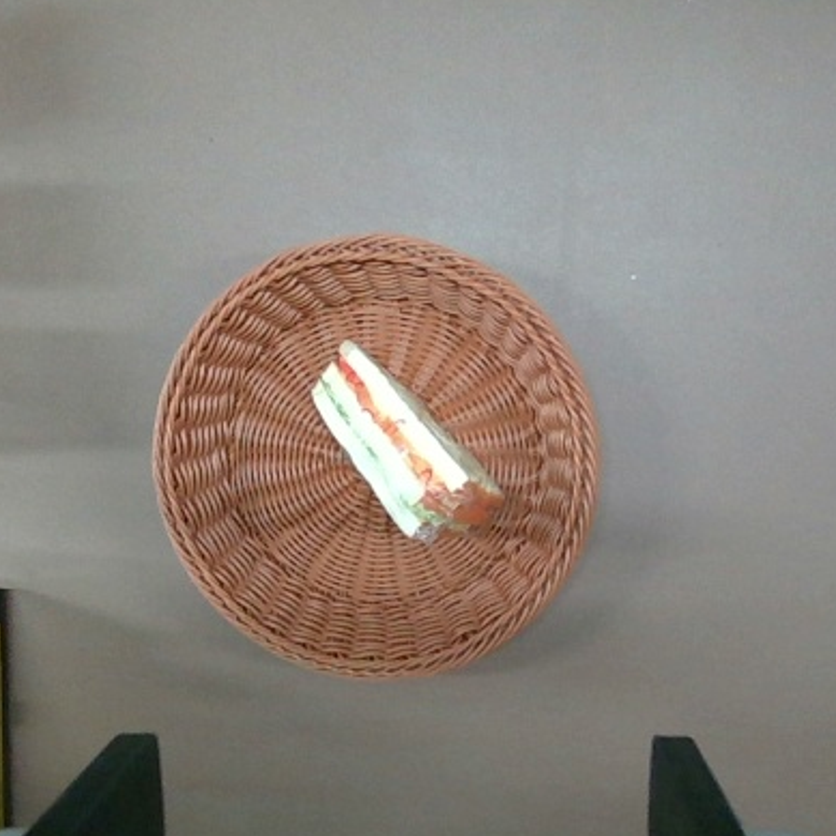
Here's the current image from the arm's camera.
the basket at (226, 493) width across (centimetres) = 29
foreground pick, the sandwich at (407, 443) vs the basket at (226, 493) = sandwich
estimated 3D distance, the basket at (226, 493) to the sandwich at (407, 443) (centimetres) = 17
